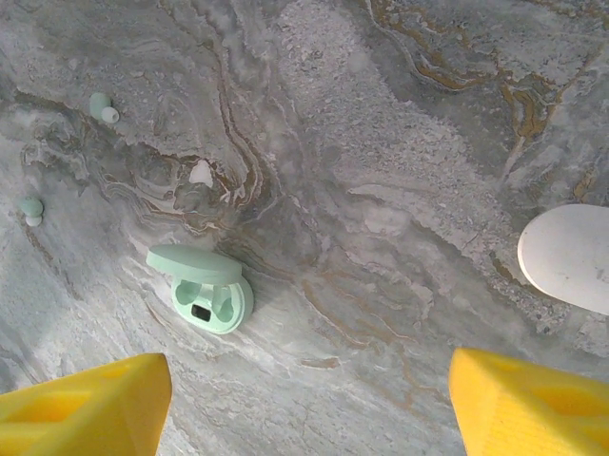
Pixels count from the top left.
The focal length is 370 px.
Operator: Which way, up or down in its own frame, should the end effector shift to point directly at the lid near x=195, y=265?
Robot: Move the gripper down.
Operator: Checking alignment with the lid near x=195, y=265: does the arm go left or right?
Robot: From what I can see, left.
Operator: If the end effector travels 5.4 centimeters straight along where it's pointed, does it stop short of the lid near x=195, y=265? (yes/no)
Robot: yes
